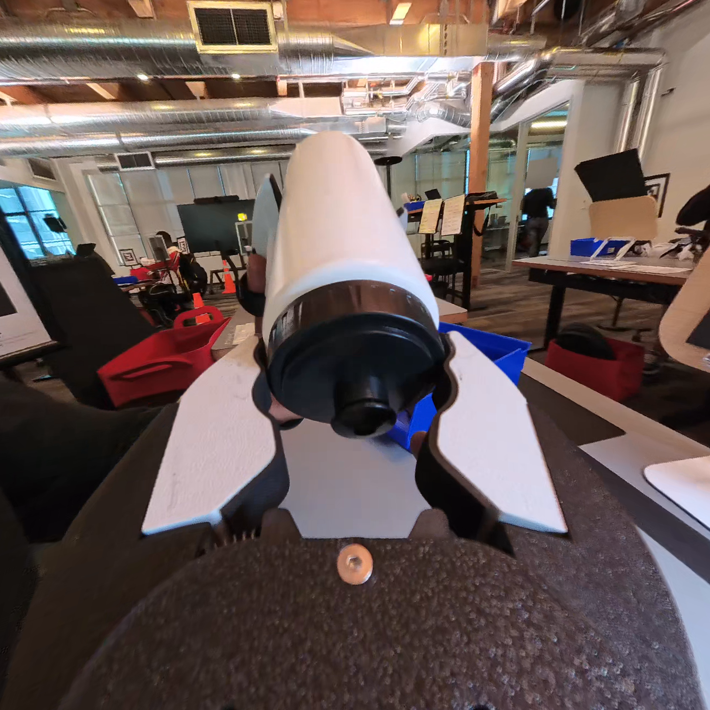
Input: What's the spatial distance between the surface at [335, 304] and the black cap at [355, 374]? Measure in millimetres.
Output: That's roughly 25 millimetres.
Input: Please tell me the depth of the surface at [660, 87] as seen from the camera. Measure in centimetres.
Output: It's roughly 350 centimetres from the lens.
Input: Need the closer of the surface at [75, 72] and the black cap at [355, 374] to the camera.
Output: The black cap at [355, 374] is closest.
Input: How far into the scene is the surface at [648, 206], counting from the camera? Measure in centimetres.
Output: About 148 centimetres from the camera.
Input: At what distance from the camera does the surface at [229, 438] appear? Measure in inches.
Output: The camera is 3 inches from the surface at [229, 438].
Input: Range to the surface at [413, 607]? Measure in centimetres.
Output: I'd estimate 4 centimetres.
